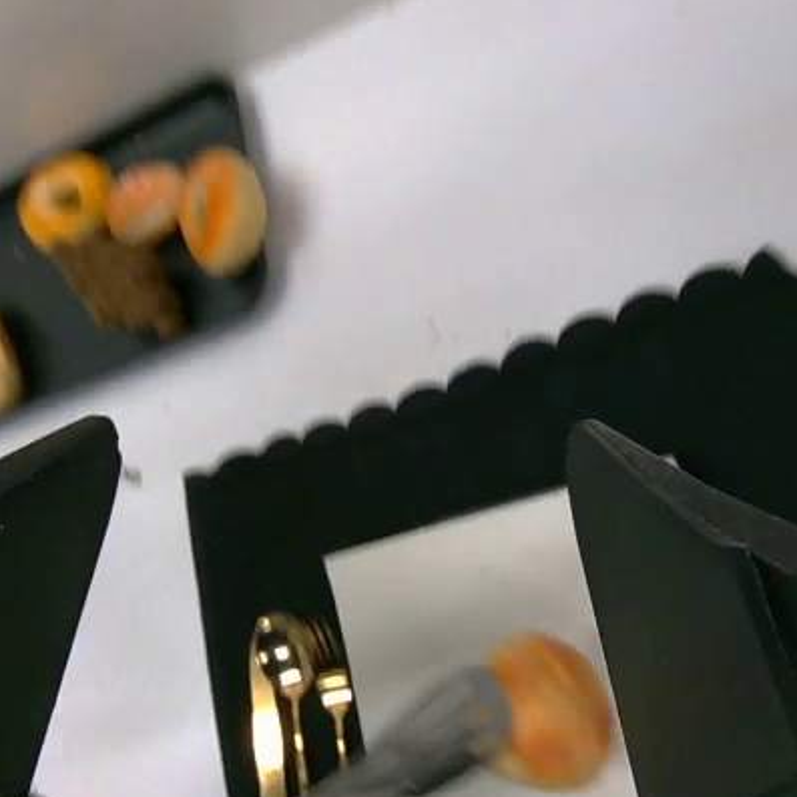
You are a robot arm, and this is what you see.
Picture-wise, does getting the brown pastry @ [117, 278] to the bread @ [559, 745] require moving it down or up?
Down.

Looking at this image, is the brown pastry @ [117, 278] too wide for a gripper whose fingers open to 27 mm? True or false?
True.

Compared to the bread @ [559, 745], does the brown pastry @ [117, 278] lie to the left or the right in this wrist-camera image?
Left.

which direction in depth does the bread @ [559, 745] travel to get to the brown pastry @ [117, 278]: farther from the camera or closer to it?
Farther.

